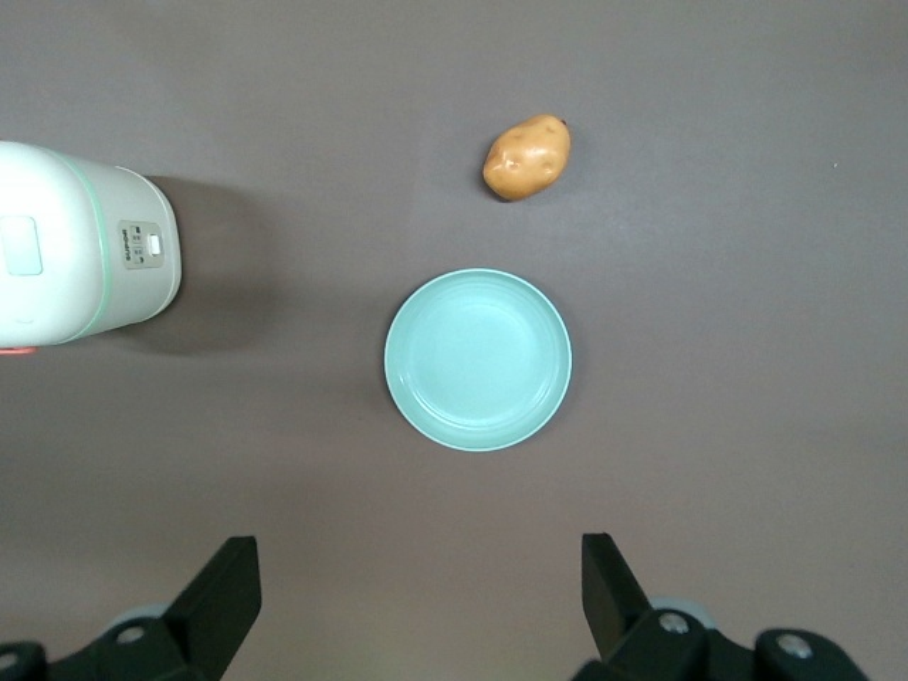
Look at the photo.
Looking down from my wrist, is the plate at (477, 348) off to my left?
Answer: no
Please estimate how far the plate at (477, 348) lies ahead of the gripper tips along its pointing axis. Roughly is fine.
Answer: Around 44 centimetres forward.
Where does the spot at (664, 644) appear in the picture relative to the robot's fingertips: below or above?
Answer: In the picture, the spot at (664, 644) is below the robot's fingertips.
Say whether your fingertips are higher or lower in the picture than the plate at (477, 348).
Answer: In the picture, the fingertips appear lower than the plate at (477, 348).
